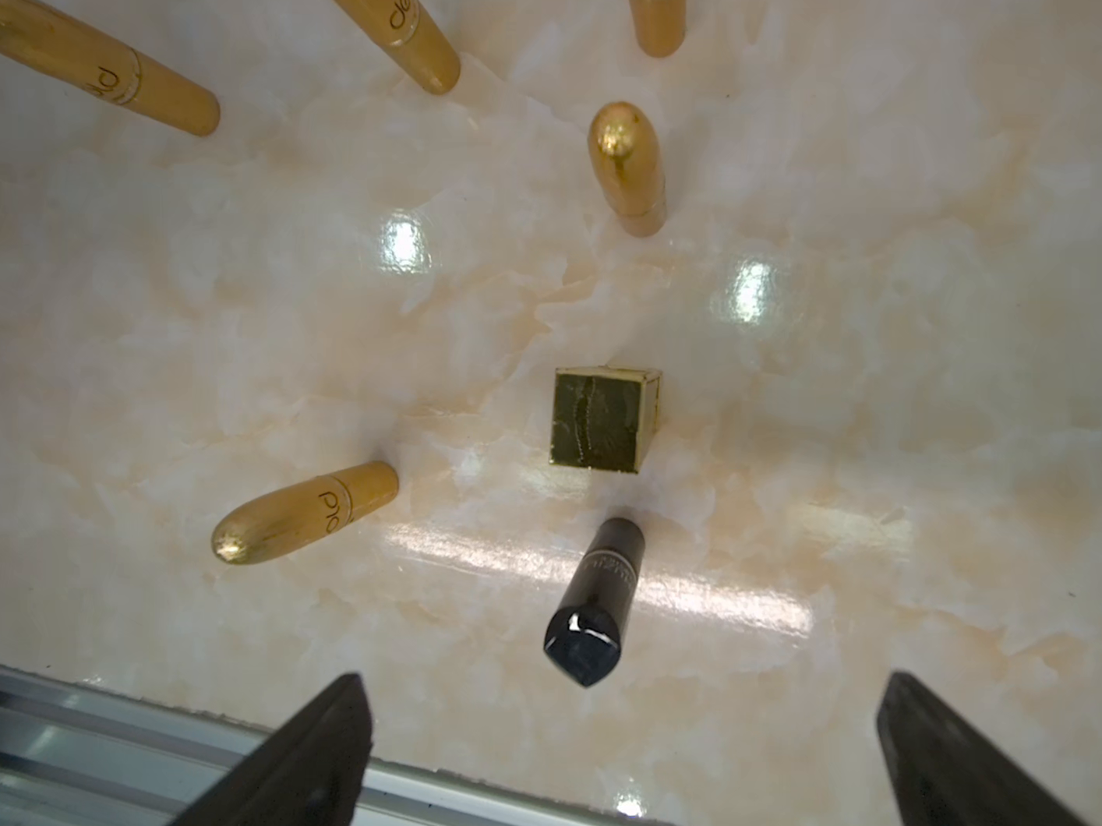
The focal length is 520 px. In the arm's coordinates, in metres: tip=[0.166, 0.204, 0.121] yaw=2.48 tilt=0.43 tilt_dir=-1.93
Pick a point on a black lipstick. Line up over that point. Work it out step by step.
Black lipstick: pixel (598, 595)
Where the gripper would land: (666, 534)
Error right in the image ≈ -0.015 m
Error up in the image ≈ 0.001 m
Image right, in the arm's axes = (cos(yaw), sin(yaw)) = (cos(2.48), sin(2.48)) = (-0.789, 0.614)
Image up, in the arm's axes = (-sin(yaw), cos(yaw)) = (-0.614, -0.789)
Move = error right × image right + error up × image up = -0.015 × (-0.789, 0.614) + 0.001 × (-0.614, -0.789) = (0.011, -0.010) m
Target = tip + move = (0.166, 0.204) + (0.011, -0.010) = (0.177, 0.194) m
Length of the move = √(0.011² + (-0.010)²) = 0.015 m
Lined up already (within 0.02 m)? 0.015 < 0.02, so yes
